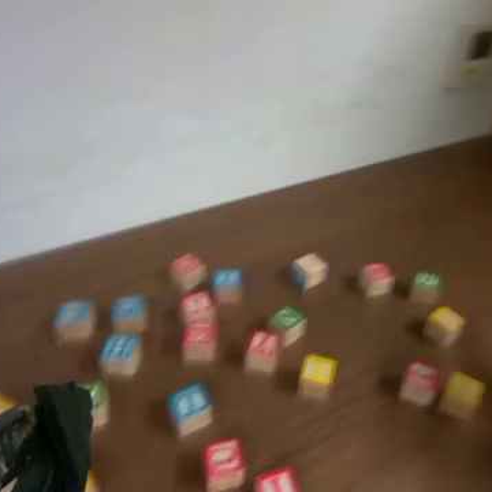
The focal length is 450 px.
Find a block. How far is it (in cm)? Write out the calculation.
Pixel: (223, 455)
Endpoints: (205, 467), (243, 463)
Size in pixels = sqrt((243 - 205)^2 + (467 - 463)^2) = 38 px
Actual size: about 3.2 cm
Distance = focal length * actual size / size in pixels = 450 * 3.2 / 38 = 37.9 cm
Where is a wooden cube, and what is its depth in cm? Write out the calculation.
Pixel: (309, 267)
Endpoints: (293, 279), (326, 262)
Size in pixels = sqrt((326 - 293)^2 + (279 - 262)^2) = 37 px
Actual size: about 4.9 cm
Distance = focal length * actual size / size in pixels = 450 * 4.9 / 37 = 59.6 cm
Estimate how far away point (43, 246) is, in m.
0.59
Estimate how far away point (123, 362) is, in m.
0.45
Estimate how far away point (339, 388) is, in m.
0.48
